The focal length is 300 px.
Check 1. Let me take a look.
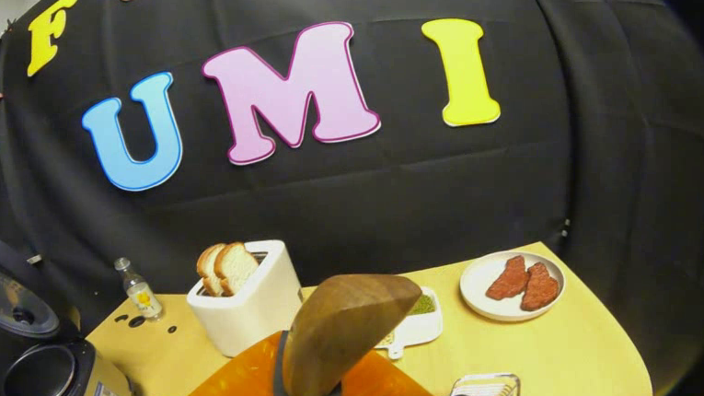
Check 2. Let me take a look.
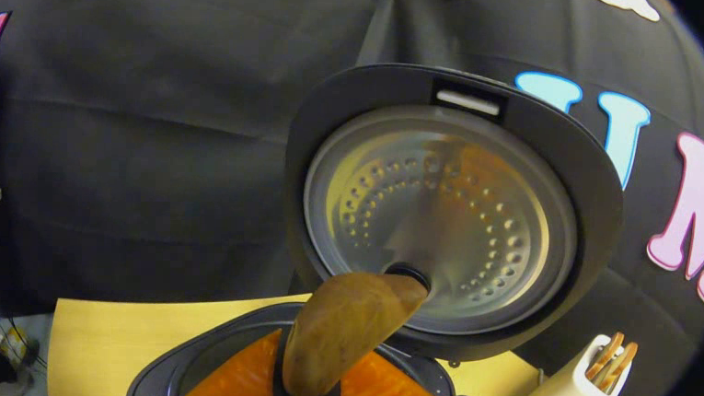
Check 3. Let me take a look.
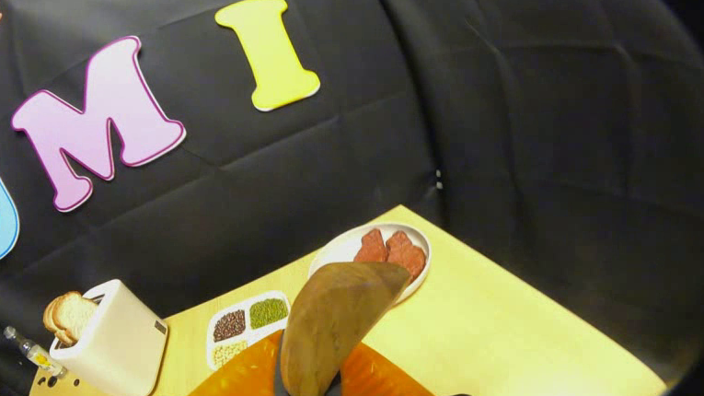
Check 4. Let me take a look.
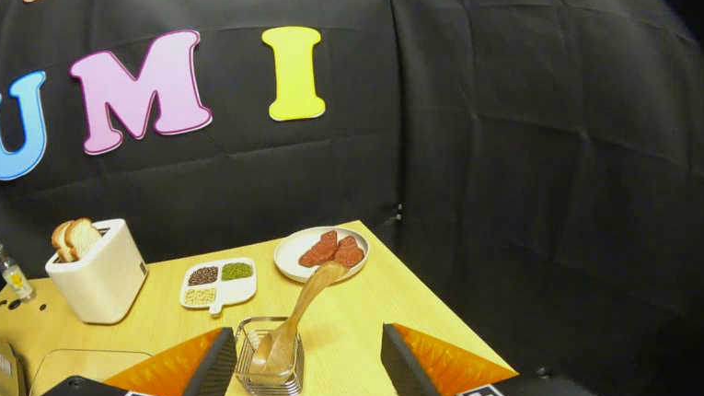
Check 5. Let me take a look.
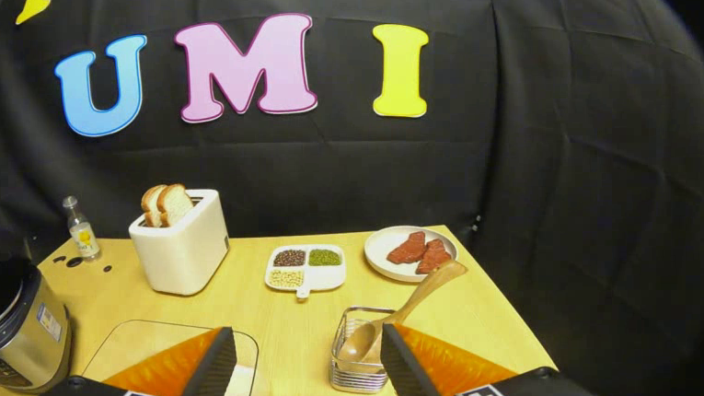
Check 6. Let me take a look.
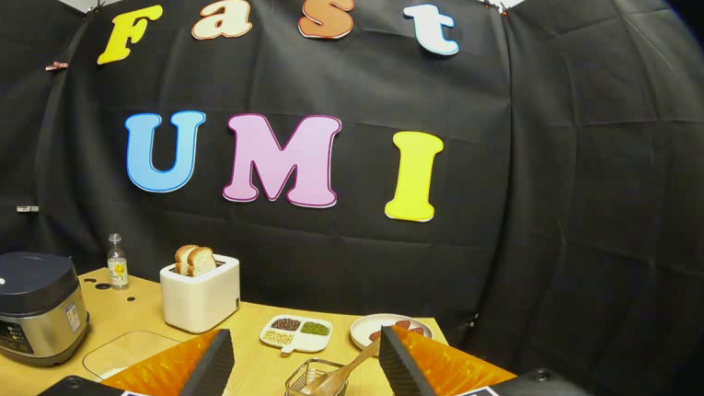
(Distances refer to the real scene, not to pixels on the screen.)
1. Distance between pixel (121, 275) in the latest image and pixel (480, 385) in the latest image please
approx 94.7cm
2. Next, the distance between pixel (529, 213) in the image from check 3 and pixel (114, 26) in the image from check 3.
~110.9cm
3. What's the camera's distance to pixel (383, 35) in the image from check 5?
The depth is 69.9cm.
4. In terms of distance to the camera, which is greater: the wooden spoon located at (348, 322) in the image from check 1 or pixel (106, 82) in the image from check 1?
The farther one is pixel (106, 82) in the image from check 1.
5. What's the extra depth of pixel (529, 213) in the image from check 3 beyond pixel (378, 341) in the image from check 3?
It's 34.4cm deeper.
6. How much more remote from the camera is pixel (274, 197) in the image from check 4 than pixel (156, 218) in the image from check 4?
Pixel (274, 197) in the image from check 4 is farther by 15.5cm.
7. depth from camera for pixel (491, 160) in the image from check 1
68.9cm or so.
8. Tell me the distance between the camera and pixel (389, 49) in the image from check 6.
Estimated at 92.0cm.
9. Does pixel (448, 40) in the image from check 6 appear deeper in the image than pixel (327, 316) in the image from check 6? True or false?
True
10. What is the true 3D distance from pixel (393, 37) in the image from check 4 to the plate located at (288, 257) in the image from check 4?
~84.1cm
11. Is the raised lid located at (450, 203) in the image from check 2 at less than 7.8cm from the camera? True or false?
False
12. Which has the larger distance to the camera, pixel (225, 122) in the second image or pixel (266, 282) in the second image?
I think pixel (266, 282) in the second image.
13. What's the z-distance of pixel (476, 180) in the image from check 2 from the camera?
Its depth is about 16.2cm.
